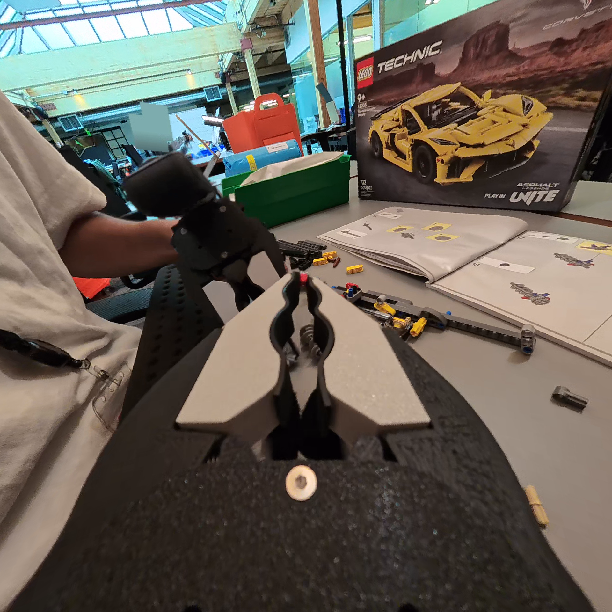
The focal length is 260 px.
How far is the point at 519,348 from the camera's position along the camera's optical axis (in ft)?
0.704

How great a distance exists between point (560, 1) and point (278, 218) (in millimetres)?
493

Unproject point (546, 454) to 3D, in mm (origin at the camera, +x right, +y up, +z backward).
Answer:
(143, -88, -153)

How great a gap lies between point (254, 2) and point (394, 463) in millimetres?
7408

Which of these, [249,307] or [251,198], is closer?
[249,307]

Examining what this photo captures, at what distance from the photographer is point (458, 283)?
0.292 metres

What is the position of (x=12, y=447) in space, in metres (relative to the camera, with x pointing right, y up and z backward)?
(-0.172, -0.083, -0.150)

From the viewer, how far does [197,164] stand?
2629mm

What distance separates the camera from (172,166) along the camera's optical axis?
0.499ft

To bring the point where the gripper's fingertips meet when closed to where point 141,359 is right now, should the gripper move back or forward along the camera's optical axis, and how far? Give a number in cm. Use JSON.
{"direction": "forward", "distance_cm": 11.2}

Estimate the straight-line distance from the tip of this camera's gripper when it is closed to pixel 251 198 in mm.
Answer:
462

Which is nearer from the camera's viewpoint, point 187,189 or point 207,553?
point 207,553

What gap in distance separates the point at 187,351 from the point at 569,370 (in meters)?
0.325

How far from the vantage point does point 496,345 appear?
0.221 m

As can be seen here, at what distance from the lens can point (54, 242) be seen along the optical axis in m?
0.301

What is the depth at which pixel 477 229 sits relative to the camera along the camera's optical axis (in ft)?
1.236

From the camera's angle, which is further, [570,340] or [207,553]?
[570,340]

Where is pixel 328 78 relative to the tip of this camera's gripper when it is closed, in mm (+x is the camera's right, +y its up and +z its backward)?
(435, 4315, -4736)

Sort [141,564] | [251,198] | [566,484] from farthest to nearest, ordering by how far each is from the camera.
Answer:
[251,198]
[566,484]
[141,564]

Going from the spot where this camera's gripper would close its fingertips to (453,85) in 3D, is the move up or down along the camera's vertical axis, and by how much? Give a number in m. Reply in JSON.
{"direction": "up", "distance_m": 0.336}

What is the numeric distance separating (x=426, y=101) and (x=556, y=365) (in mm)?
470

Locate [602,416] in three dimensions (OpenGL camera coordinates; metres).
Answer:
(0.188, -0.070, -0.163)

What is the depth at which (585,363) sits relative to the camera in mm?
193

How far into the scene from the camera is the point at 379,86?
490 millimetres

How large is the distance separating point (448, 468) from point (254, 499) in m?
0.041

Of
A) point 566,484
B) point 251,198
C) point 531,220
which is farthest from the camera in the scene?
point 251,198

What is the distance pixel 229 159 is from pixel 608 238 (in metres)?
1.284
